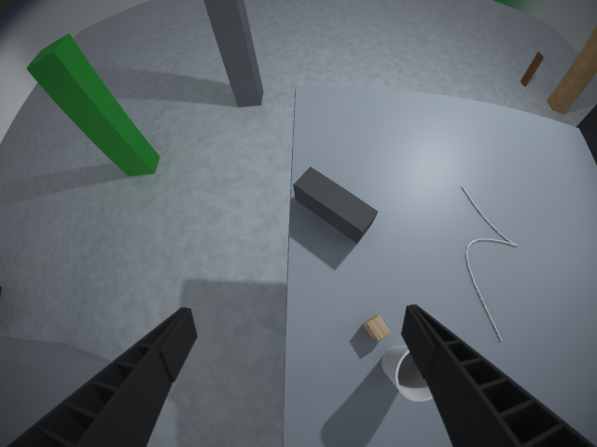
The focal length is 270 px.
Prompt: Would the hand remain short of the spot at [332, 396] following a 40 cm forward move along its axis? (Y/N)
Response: N.

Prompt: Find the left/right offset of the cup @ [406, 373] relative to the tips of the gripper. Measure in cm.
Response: Right by 15.6 cm.

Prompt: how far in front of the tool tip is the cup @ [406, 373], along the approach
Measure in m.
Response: 0.174 m.

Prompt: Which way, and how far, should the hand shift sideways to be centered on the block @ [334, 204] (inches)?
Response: Right by 2.0 in.

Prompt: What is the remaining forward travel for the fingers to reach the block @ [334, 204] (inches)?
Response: 11.4 in.

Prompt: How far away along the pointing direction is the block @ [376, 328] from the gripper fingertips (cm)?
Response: 20.2 cm.

